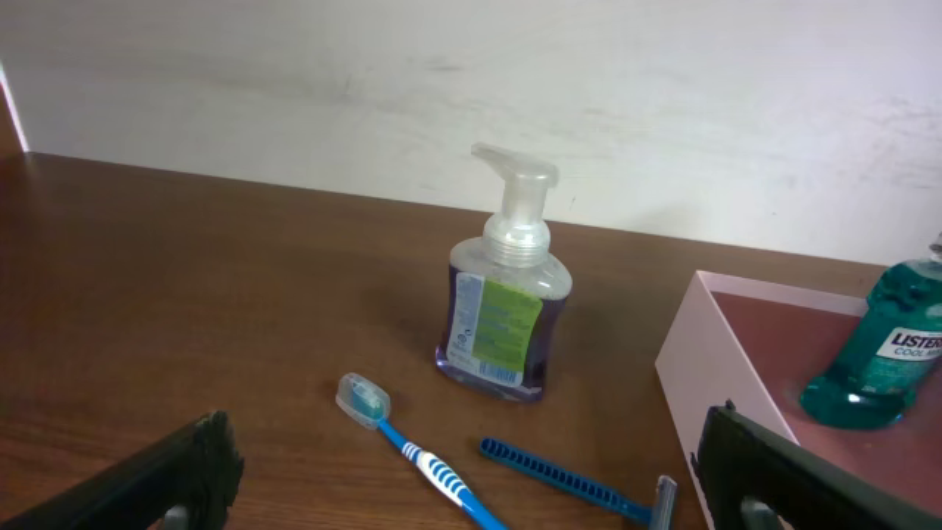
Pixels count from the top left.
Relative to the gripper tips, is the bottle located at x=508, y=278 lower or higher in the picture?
higher
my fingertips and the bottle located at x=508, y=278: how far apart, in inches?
around 7.9 inches
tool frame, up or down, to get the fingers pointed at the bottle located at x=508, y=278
down
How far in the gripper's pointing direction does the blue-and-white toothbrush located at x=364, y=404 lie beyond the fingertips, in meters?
around 0.159 meters
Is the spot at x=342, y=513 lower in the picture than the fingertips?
yes
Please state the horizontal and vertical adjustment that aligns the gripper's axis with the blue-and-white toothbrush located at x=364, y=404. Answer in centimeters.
left 6.8 centimeters / down 13.7 centimeters
